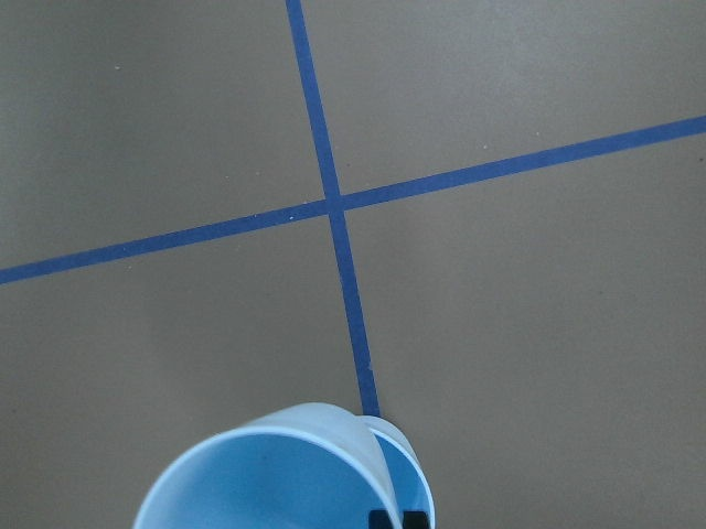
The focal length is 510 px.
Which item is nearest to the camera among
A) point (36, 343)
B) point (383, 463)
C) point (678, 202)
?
point (383, 463)

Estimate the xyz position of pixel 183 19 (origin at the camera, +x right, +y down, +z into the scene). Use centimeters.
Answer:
(-11.8, -16.9, 35.2)

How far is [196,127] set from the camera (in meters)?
0.341

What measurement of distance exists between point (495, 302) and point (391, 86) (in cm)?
15.1

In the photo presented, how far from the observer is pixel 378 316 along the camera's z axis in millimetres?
310

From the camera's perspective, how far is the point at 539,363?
29.4 centimetres

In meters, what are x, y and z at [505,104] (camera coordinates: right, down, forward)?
(0.094, -0.098, 0.315)

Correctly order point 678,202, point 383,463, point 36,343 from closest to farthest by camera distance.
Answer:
point 383,463 < point 678,202 < point 36,343

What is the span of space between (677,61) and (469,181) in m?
0.143

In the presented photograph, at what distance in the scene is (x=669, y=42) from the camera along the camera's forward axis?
30.6 centimetres

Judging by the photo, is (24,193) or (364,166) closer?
(364,166)

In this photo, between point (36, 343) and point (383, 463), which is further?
point (36, 343)

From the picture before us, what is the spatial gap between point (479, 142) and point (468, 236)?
5.9cm

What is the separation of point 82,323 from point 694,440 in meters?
0.375

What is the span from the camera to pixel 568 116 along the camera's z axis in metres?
0.309

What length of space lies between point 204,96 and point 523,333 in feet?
0.840

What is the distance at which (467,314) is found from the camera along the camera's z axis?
0.303m

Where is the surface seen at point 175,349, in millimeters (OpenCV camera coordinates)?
(-113, 56, 324)

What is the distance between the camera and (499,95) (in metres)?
0.316

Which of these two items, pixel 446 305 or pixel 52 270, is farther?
pixel 52 270

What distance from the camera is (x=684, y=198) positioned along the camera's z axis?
0.295 metres

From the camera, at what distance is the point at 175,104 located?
345 mm

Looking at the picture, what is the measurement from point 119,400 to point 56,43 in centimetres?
25.7
